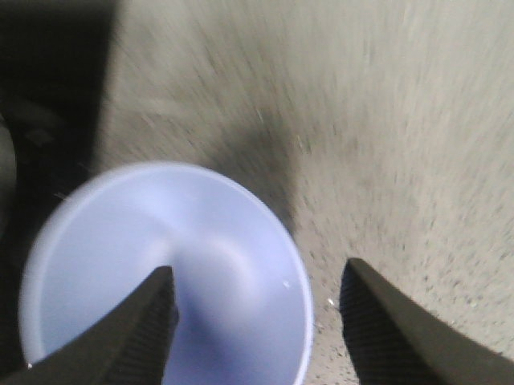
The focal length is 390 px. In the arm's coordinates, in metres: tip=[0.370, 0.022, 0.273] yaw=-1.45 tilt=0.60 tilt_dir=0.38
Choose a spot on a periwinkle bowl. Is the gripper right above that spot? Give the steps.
Periwinkle bowl: pixel (120, 265)
Where the gripper would land: (289, 281)
Offset right in the image ≈ -0.114 m
Offset up in the image ≈ 0.012 m
Image right, in the arm's axes = (cos(yaw), sin(yaw)) = (cos(-1.45), sin(-1.45)) = (0.121, -0.993)
Image up, in the arm's axes = (-sin(yaw), cos(yaw)) = (0.993, 0.121)
Move = offset right * image right + offset up * image up = -0.114 * (0.121, -0.993) + 0.012 * (0.993, 0.121) = (-0.002, 0.115) m
Target = tip + move = (0.370, 0.022) + (-0.002, 0.115) = (0.368, 0.137) m
Length of the move = sqrt((-0.002)^2 + 0.115^2) = 0.115 m
Lined up (within 0.02 m)? 0.115 >= 0.02, so no
